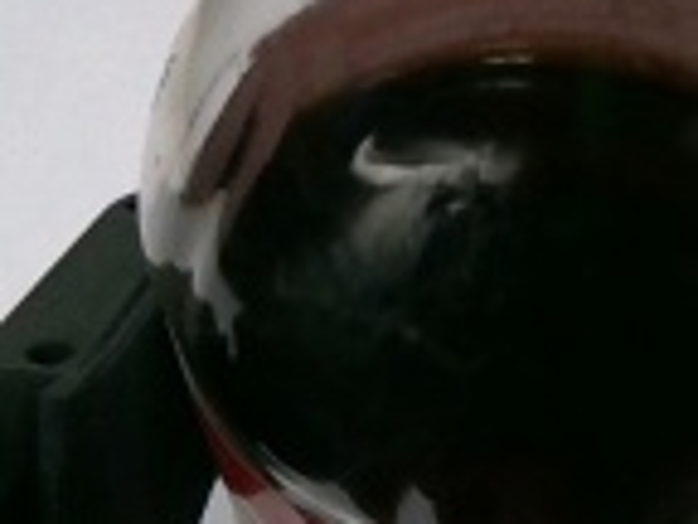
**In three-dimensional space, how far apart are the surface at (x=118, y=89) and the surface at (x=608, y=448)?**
about 23.5cm

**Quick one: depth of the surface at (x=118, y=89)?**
about 27.7cm

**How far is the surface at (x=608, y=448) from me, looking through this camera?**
about 6.0cm

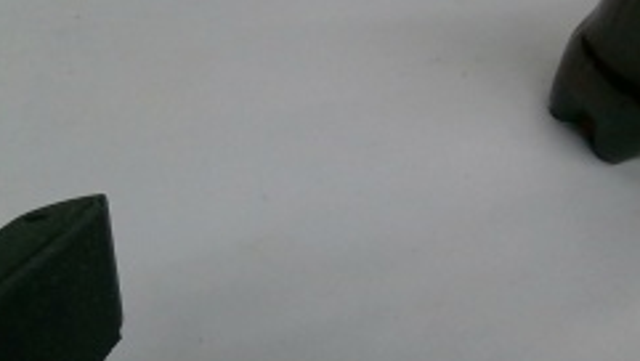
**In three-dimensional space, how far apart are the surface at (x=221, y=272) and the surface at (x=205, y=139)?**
about 5.3cm

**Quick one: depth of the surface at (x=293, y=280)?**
about 17.5cm

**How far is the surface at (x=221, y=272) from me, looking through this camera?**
about 17.3cm

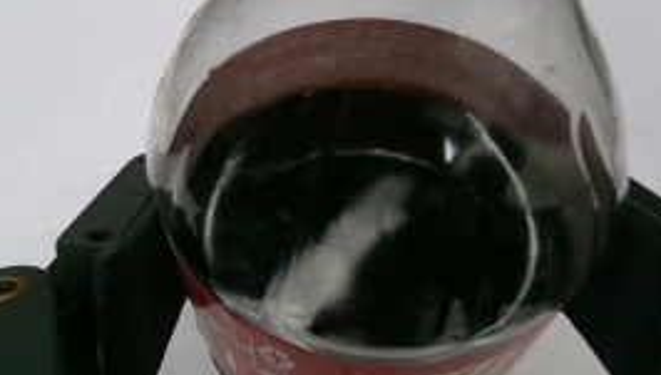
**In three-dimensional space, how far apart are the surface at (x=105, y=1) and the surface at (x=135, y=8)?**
about 1.8cm

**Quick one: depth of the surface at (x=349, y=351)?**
about 6.5cm

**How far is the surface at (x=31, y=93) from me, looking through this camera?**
about 25.1cm

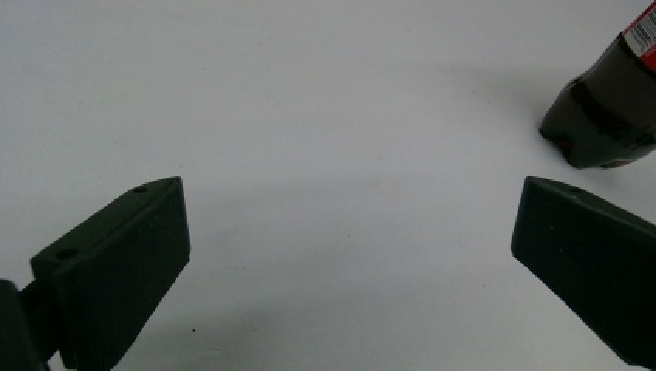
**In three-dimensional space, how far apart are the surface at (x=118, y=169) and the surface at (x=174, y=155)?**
about 2.3cm

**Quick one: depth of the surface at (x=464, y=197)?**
about 18.3cm

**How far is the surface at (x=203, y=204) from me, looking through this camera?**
about 14.5cm

